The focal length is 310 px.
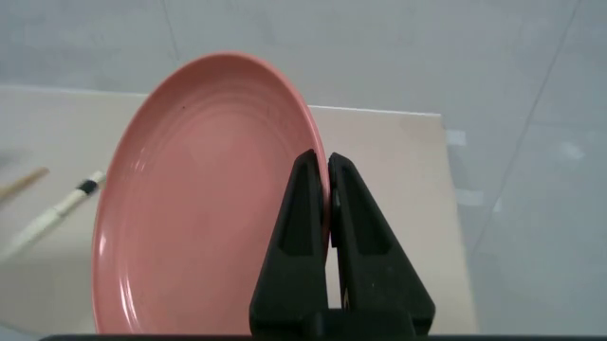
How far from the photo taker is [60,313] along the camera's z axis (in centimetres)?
31.3

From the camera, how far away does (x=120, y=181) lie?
0.186 meters

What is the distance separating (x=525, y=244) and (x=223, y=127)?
848 millimetres

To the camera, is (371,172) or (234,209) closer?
(234,209)

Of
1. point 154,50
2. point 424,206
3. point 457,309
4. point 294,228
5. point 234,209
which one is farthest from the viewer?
point 154,50

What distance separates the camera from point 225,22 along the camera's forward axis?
0.669 metres

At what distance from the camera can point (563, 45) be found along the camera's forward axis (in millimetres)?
503

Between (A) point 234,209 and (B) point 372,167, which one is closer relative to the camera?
(A) point 234,209

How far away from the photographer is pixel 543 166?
24.63 inches

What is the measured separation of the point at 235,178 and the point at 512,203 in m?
0.743

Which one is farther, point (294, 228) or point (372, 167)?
point (372, 167)

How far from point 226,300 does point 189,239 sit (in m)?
0.041

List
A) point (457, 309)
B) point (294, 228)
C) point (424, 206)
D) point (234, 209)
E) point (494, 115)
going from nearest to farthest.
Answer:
point (294, 228)
point (234, 209)
point (457, 309)
point (424, 206)
point (494, 115)

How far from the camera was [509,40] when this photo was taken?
520 mm

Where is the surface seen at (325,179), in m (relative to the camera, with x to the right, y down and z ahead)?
(0.009, 0.003, 0.106)

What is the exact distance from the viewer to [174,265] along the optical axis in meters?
0.169

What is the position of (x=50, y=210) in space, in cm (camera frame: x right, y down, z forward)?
(-35.4, 5.8, 43.8)

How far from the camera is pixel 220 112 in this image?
0.165 metres

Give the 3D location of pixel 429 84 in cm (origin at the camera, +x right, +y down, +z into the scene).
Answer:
(25.4, -16.9, 60.4)

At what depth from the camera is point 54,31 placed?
844mm

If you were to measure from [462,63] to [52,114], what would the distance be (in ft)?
2.966

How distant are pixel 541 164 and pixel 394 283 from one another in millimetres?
728

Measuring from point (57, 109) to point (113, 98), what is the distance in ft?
0.415
